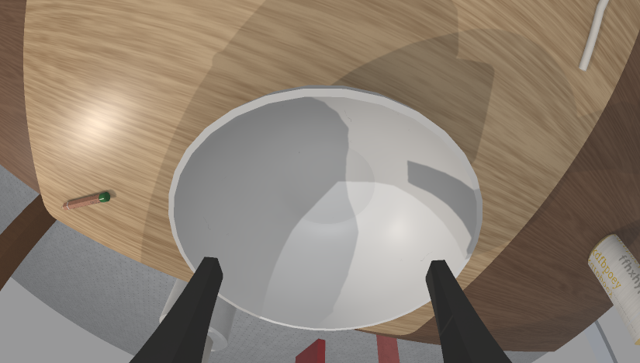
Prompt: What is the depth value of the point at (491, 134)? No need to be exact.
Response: 16 centimeters or so.

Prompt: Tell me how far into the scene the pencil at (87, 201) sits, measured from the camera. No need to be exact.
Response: The camera is 20 centimeters from the pencil at (87, 201).

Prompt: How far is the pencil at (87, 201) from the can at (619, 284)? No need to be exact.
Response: roughly 54 centimeters

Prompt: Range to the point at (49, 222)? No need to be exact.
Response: The camera is 126 centimeters from the point at (49, 222).

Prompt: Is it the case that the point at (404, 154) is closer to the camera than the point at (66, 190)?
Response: Yes

